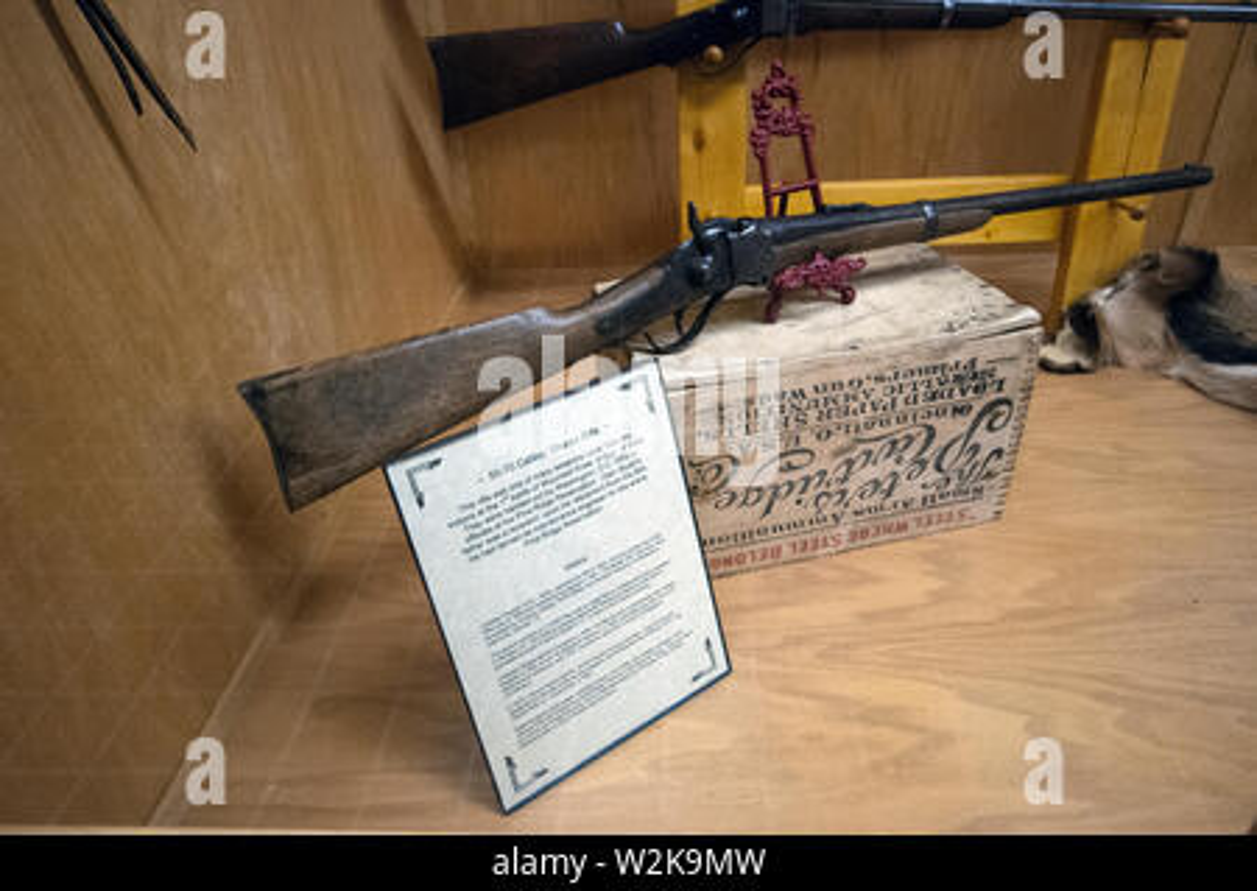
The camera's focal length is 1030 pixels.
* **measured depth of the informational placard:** 81.9 cm.
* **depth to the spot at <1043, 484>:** 118.9 cm.
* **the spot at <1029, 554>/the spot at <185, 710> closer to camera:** The spot at <185, 710>.
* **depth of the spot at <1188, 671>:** 93.4 cm.
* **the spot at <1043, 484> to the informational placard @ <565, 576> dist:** 64.9 cm.
